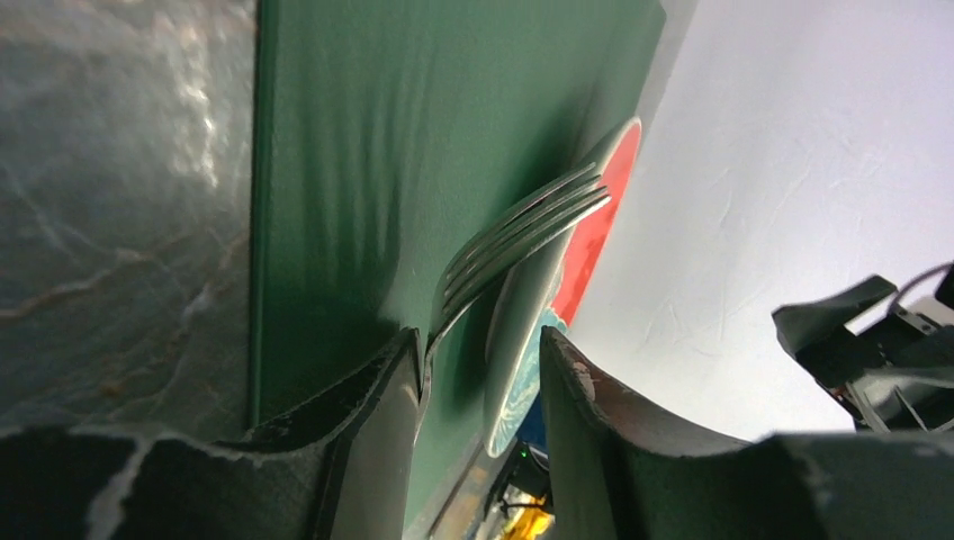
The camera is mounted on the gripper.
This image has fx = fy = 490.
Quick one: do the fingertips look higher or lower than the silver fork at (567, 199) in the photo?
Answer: Lower.
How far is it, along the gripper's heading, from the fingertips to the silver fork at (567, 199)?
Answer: Approximately 1.1 inches.
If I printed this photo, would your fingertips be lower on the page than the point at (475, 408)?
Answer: No.
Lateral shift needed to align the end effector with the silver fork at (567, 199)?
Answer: Right: 1.1 inches.
